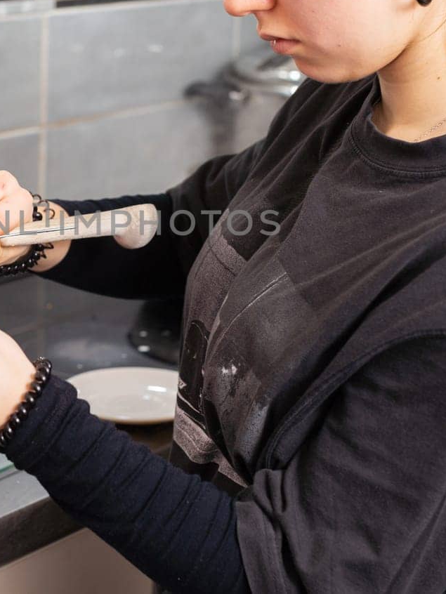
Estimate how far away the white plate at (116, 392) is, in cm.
130.8
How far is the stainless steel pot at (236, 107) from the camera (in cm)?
189.6
